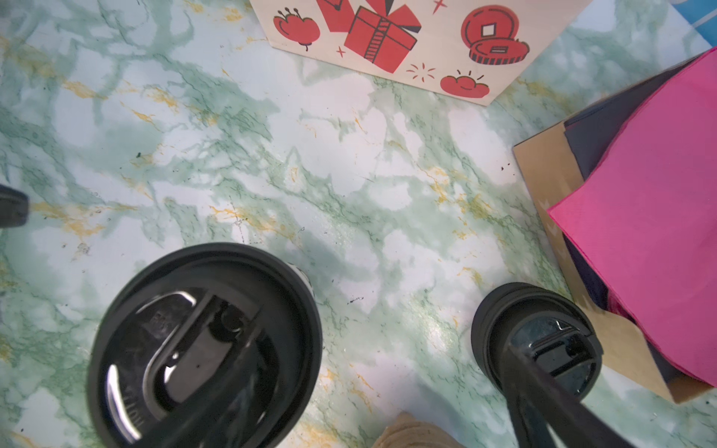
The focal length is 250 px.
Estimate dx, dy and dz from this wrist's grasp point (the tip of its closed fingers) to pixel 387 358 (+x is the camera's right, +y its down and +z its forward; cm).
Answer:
(0.9, 6.5, 12.4)

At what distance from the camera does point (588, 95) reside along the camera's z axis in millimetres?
245

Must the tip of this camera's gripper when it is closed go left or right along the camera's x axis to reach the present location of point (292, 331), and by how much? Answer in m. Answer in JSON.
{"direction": "left", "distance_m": 0.035}

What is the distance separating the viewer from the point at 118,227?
0.688ft

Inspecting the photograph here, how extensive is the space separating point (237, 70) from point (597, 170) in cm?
29.9

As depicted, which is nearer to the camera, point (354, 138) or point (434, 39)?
point (434, 39)

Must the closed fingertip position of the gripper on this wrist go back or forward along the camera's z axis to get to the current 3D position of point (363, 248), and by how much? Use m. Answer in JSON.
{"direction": "forward", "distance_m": 0.128}

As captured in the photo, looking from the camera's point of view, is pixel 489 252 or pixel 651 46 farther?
pixel 651 46

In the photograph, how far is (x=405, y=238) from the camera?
0.739 feet

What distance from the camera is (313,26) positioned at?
194mm

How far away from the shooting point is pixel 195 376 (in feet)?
0.298

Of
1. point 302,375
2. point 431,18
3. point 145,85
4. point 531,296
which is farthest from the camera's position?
point 145,85

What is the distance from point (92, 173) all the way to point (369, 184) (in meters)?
0.234

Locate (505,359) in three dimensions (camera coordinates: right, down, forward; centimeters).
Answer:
(4.6, 4.9, 9.1)

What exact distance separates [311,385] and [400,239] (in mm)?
137

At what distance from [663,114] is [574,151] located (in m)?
0.090

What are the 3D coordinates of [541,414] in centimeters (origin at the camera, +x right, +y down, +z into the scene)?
(4.6, 5.3, 7.1)

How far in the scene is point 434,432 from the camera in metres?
0.168

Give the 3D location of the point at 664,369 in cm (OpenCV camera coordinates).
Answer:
(21.5, 10.9, 18.8)

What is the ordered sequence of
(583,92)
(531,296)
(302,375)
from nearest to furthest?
(302,375)
(531,296)
(583,92)

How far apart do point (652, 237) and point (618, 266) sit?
0.034 meters

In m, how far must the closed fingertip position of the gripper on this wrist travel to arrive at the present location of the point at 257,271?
0.061

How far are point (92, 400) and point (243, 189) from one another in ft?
0.514

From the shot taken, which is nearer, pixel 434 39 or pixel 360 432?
pixel 434 39

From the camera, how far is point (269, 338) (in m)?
0.098

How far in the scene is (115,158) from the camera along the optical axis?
213 millimetres

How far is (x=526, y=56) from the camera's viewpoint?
17.3 cm
